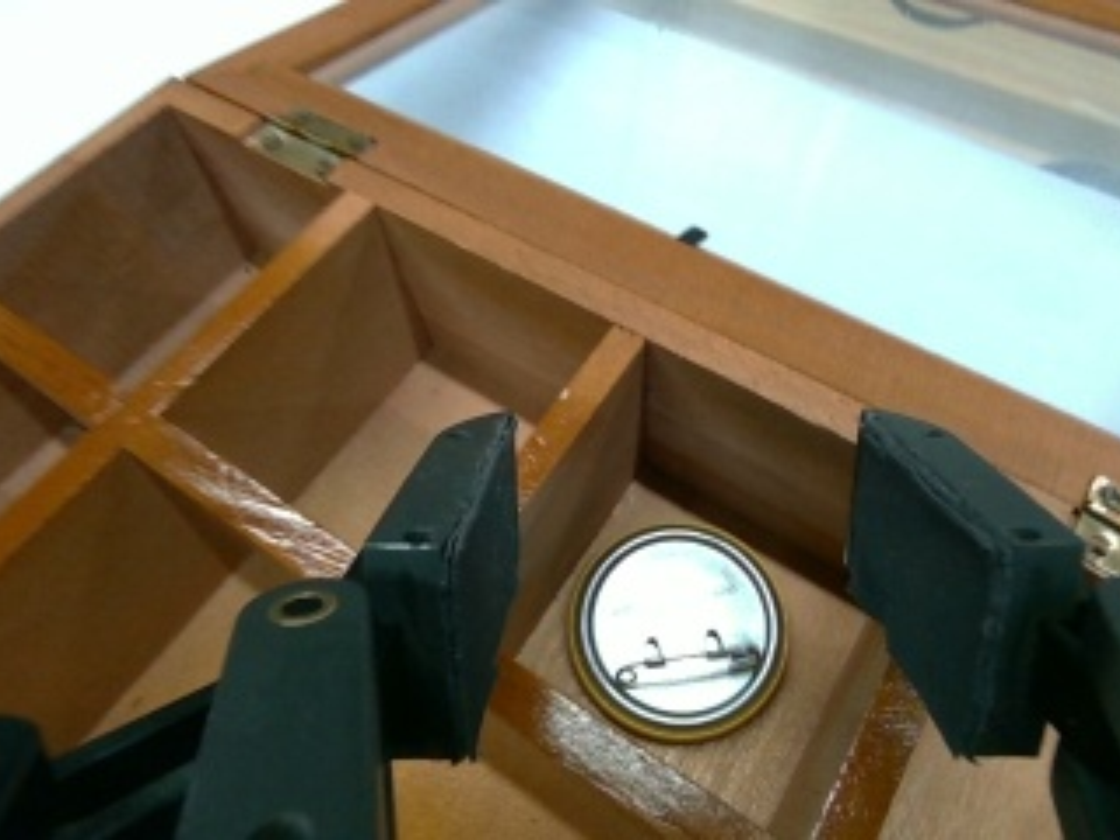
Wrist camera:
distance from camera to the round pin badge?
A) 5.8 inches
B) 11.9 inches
A
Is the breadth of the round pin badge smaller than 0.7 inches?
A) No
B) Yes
A
